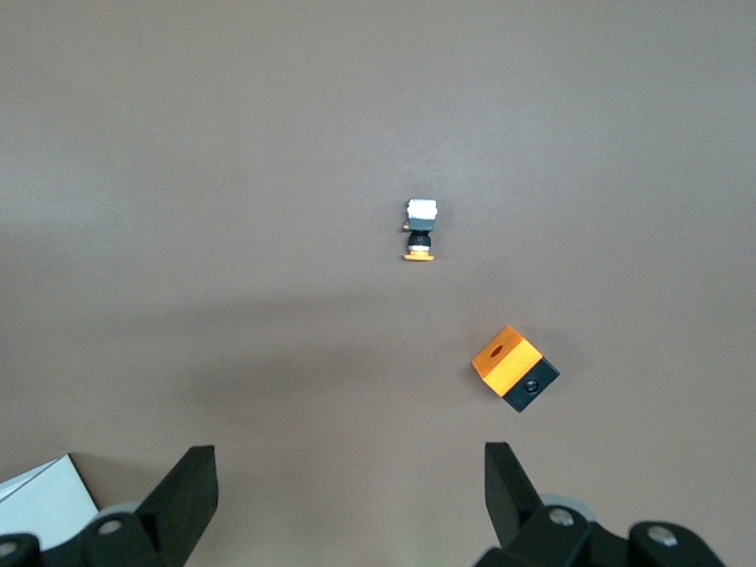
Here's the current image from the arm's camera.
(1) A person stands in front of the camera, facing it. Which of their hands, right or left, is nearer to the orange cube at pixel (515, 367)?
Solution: Left.
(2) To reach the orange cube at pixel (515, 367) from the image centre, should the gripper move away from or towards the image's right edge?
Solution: Towards.
